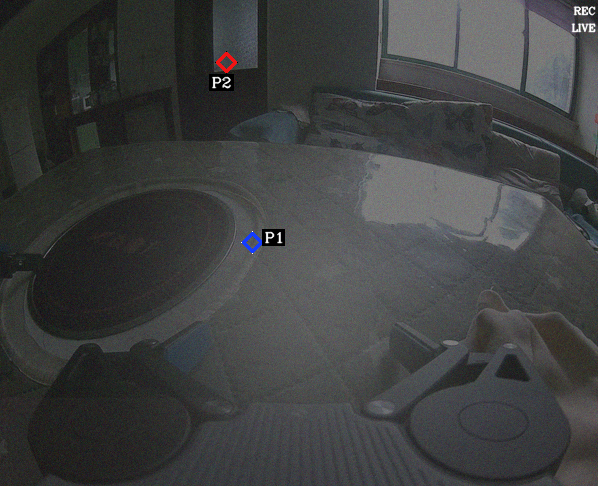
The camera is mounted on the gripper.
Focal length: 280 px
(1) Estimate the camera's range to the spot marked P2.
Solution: Around 2110 mm.
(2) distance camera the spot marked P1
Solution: Around 243 mm.
